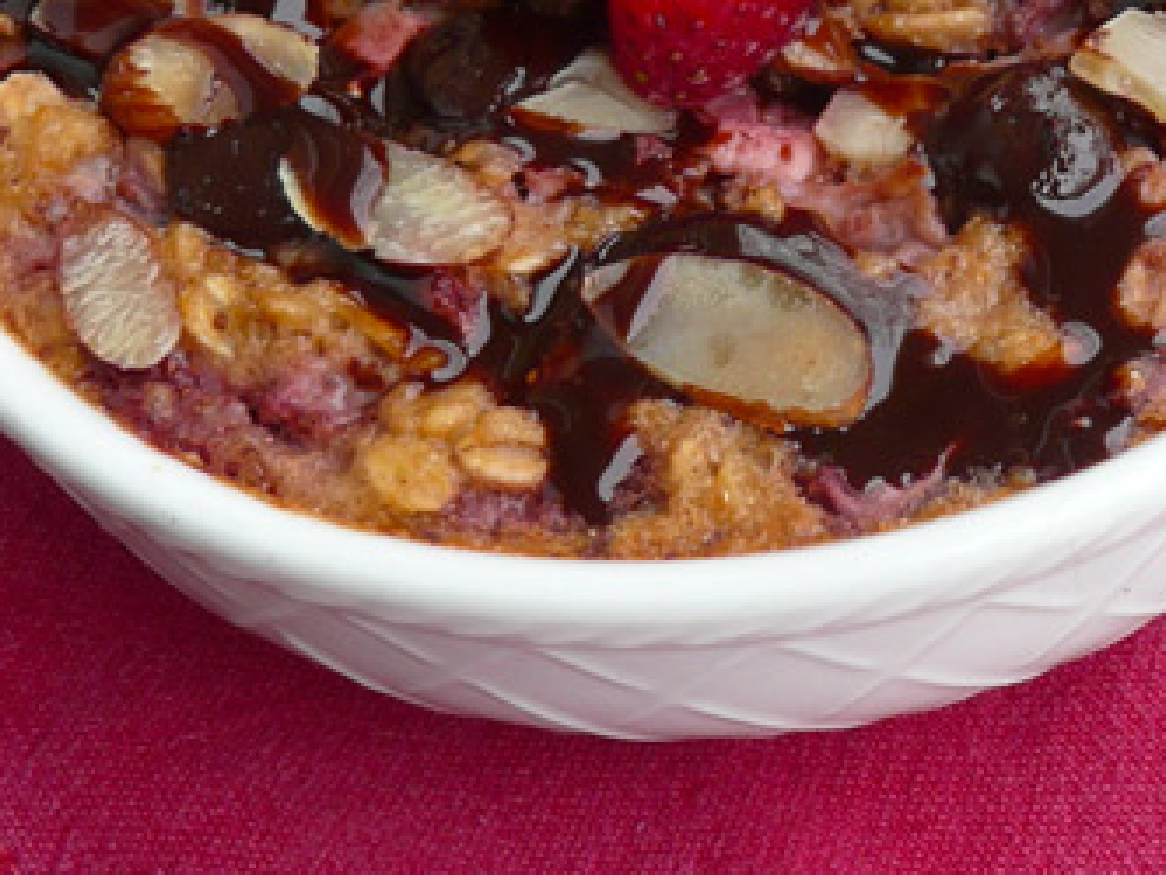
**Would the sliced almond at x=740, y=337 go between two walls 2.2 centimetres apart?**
yes

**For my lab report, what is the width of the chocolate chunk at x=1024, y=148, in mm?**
Around 12 millimetres, I'd say.

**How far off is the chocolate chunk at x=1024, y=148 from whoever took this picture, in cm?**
The camera is 23.6 centimetres from the chocolate chunk at x=1024, y=148.

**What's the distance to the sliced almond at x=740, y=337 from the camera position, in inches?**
It's 9.1 inches away.

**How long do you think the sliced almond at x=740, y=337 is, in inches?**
Around 0.8 inches long.

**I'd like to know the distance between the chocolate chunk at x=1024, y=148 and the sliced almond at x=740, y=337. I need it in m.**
Roughly 0.023 metres.

